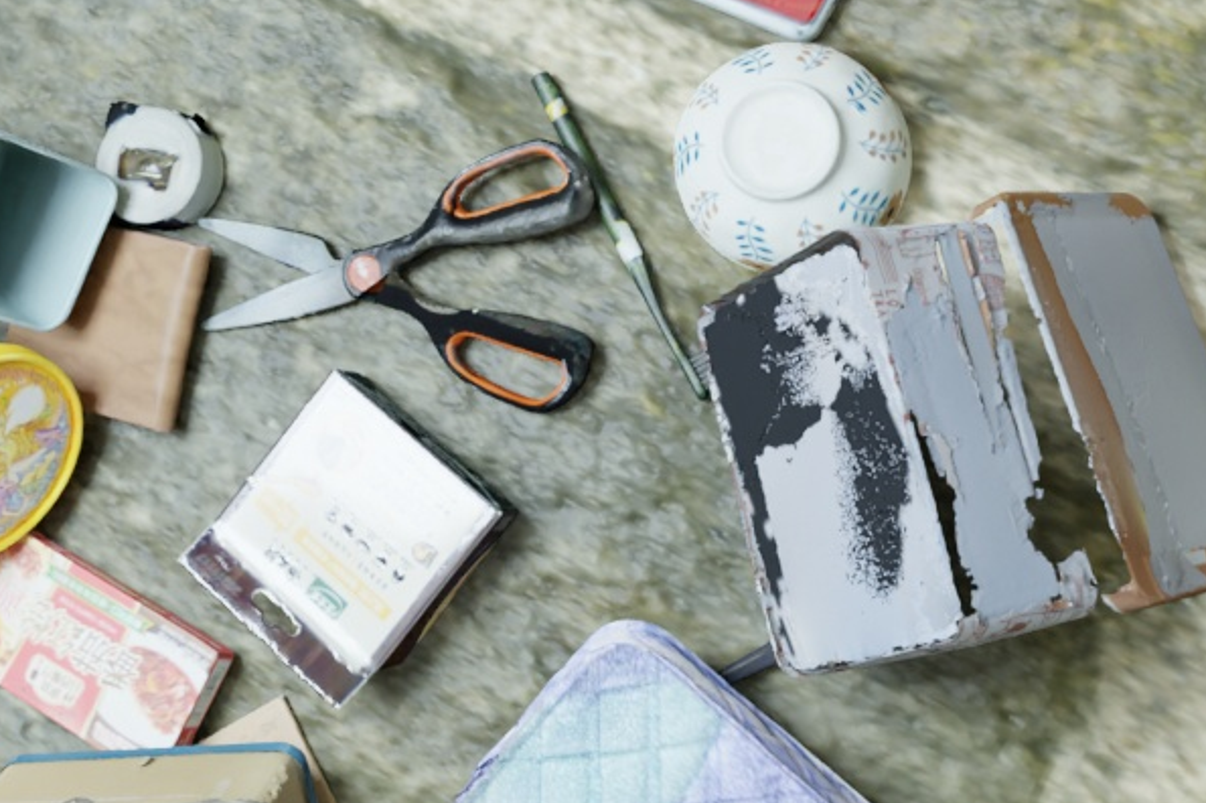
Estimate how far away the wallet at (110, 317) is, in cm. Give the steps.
Edge pixels: (136, 230), (96, 415)
Real span ≈ 10.2 cm
Span in the image = √((136 - 96)² + (415 - 230)²) = 189 px
Focal length ≈ 1860 px
Depth = focal length × real span / span in the image = 1860 × 10.2 / 189 = 100.4 cm
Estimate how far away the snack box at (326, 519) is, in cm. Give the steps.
Edge pixels: (434, 439), (264, 642)
Real span ≈ 13.2 cm
Span in the image = √((434 - 264)² + (642 - 439)²) = 265 px
Depth = focal length × real span / span in the image = 1860 × 13.2 / 265 = 92.6 cm
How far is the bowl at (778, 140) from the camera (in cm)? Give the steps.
Edge pixels: (674, 153), (912, 153)
Real span ≈ 11.3 cm
Span in the image = 912 - 674 = 238 px
Depth = focal length × real span / span in the image = 1860 × 11.3 / 238 = 88.3 cm
